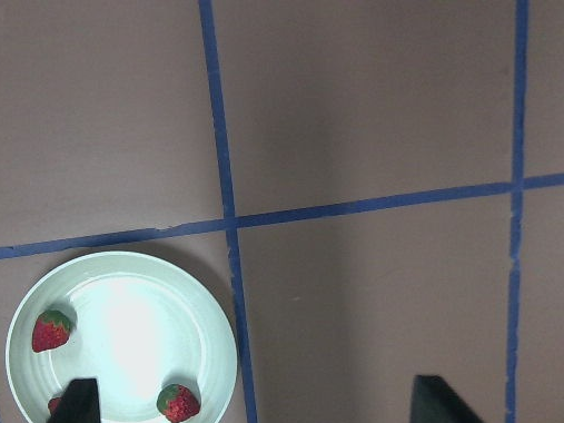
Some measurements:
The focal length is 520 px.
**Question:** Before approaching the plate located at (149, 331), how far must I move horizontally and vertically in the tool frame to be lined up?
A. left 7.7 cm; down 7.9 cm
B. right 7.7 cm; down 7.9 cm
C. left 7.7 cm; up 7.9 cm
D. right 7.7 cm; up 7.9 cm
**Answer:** A.

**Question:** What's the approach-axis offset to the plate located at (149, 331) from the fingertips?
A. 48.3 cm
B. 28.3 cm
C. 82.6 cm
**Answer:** B.

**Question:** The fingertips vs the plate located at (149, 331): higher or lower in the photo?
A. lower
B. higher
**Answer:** A.

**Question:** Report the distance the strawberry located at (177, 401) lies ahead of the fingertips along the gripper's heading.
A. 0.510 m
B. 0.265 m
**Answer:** B.

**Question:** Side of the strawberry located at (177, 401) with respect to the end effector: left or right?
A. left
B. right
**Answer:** A.

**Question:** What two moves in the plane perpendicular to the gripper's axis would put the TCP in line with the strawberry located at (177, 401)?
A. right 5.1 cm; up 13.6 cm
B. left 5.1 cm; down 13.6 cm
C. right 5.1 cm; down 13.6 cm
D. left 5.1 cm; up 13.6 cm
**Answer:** B.

